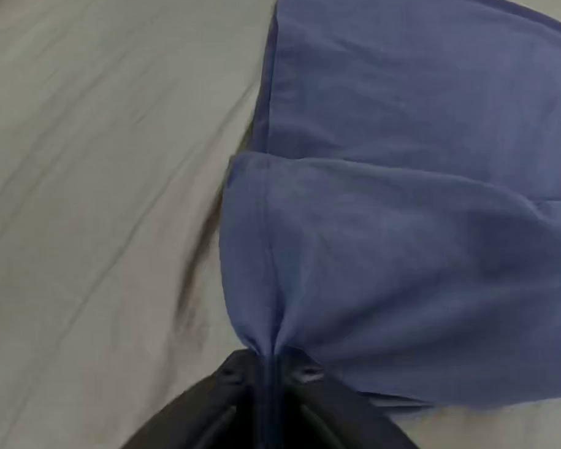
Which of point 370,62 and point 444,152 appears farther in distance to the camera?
point 370,62

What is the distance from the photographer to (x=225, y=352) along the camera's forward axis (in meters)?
0.132

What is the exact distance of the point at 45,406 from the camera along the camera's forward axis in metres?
0.113

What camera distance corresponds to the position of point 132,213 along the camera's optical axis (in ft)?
0.509

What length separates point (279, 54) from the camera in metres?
0.207

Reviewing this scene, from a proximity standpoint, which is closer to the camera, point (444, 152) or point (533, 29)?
point (444, 152)

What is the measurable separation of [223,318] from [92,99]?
156 millimetres

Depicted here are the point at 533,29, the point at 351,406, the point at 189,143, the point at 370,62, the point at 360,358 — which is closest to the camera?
the point at 351,406

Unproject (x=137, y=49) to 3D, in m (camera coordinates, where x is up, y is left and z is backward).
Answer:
(0.121, 0.099, -0.208)

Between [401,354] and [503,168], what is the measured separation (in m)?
0.126

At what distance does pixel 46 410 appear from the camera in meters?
0.112

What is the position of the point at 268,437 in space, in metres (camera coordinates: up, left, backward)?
(-0.061, 0.003, -0.089)

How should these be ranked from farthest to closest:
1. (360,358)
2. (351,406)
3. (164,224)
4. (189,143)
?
1. (189,143)
2. (164,224)
3. (360,358)
4. (351,406)

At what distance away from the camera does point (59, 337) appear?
127 millimetres

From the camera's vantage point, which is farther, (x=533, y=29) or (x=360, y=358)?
(x=533, y=29)

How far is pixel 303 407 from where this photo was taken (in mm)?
77

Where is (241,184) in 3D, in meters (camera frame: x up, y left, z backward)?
(0.019, 0.019, -0.163)

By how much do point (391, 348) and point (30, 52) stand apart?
1.041 feet

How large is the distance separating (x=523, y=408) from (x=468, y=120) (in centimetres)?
16.7

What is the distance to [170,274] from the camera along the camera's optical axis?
5.68 inches

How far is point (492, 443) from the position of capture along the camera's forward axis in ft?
0.398

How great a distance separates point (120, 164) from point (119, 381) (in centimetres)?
10.6

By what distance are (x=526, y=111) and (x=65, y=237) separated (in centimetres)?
30.0
